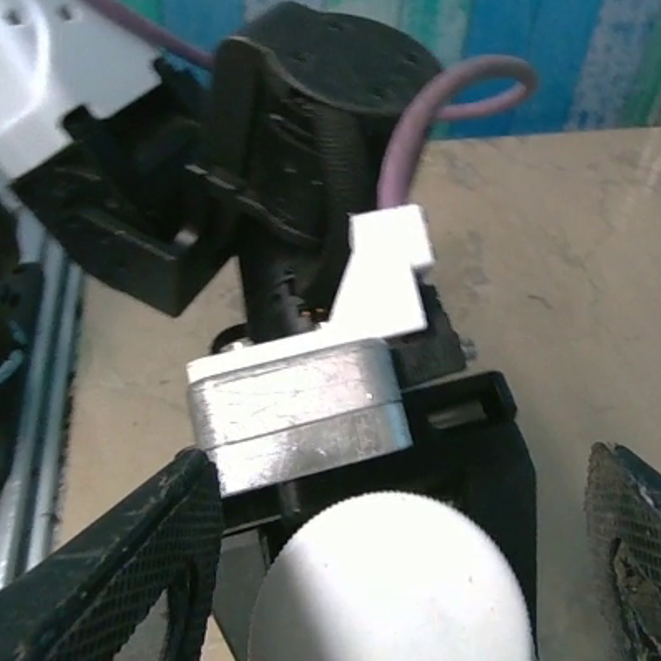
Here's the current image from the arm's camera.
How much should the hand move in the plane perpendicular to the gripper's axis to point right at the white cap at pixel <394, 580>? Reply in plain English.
In the wrist camera view, aligning the jaws with the white cap at pixel <394, 580> takes a move of 1 mm to the left and 8 mm down.
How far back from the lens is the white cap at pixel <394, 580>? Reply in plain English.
The white cap at pixel <394, 580> appears at a camera distance of 90 mm.
